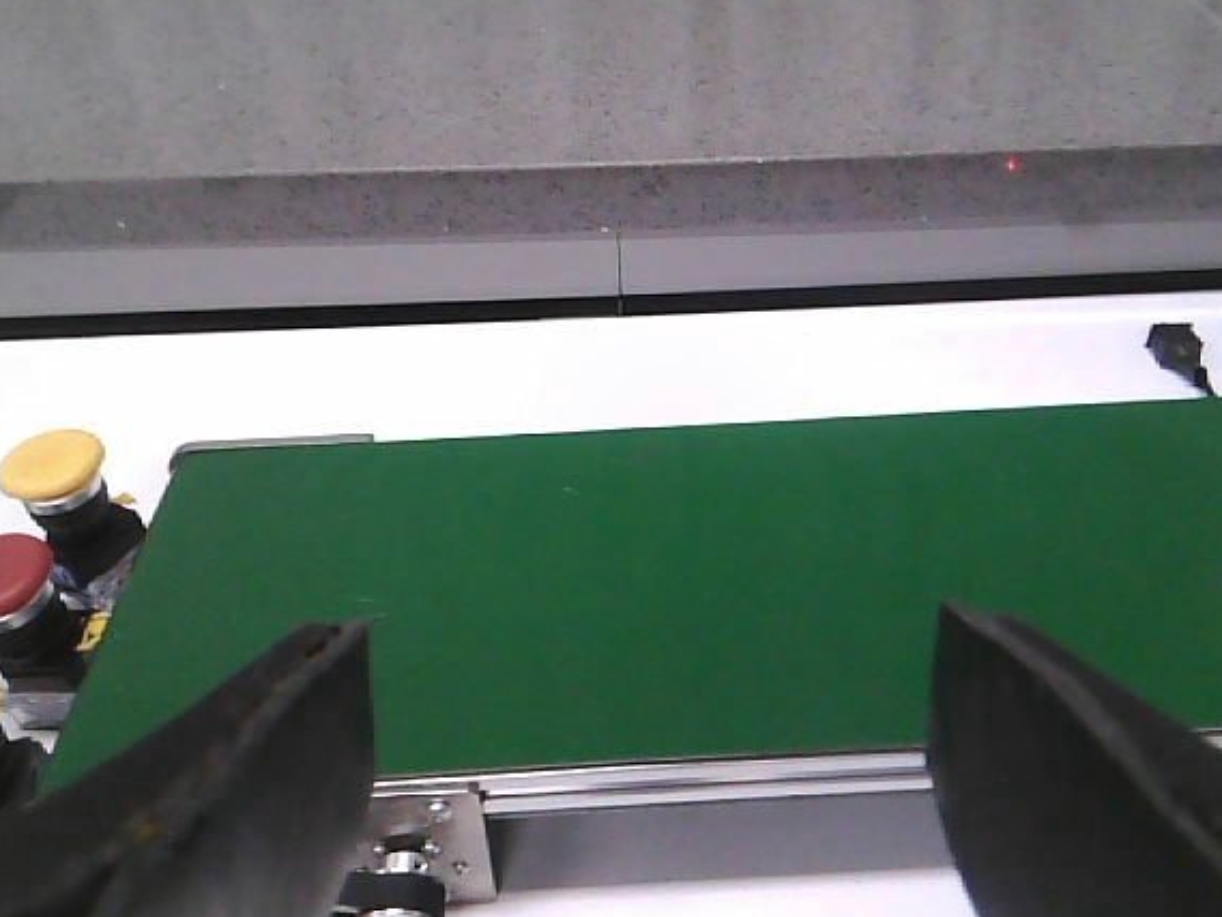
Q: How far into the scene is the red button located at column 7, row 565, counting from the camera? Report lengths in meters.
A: 0.361 meters
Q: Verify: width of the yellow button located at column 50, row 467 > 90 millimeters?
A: No
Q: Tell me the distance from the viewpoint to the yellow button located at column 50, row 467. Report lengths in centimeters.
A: 39.9 centimeters
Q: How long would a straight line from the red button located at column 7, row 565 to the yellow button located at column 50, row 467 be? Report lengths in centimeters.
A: 5.1 centimeters
